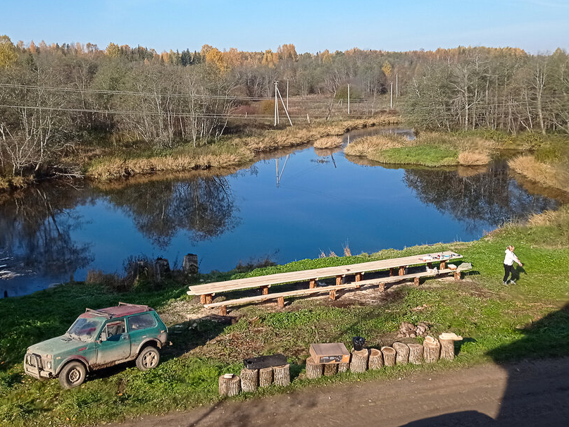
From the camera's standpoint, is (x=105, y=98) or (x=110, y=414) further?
(x=105, y=98)

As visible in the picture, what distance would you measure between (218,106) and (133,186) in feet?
62.7

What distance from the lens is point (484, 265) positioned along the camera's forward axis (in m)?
20.0

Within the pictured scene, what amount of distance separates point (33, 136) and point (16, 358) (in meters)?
33.4

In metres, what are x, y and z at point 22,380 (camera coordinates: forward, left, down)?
(11.88, 5.67, 3.61)

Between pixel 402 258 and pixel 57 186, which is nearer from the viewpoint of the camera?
pixel 402 258

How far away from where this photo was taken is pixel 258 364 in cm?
1168

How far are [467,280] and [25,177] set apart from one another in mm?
36387

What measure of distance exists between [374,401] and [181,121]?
164 feet

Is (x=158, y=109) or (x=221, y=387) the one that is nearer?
(x=221, y=387)

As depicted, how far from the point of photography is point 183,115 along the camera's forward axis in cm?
5268

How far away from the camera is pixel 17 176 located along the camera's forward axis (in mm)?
41833

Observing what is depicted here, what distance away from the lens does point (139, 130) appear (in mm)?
54957

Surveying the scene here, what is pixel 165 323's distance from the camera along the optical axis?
51.0 feet

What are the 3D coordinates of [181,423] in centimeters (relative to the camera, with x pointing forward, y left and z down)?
(1003, 188, 379)

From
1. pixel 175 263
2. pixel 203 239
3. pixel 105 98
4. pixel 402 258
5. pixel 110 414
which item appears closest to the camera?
pixel 110 414

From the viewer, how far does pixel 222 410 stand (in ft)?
34.2

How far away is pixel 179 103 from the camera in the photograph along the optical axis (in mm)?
55134

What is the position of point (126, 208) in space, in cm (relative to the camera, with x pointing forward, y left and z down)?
(3702, 1087, -35)

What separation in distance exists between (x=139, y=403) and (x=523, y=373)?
314 inches

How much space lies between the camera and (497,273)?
19068 millimetres

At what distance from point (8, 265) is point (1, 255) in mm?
1833

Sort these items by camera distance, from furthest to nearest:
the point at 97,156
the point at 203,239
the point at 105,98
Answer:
1. the point at 105,98
2. the point at 97,156
3. the point at 203,239
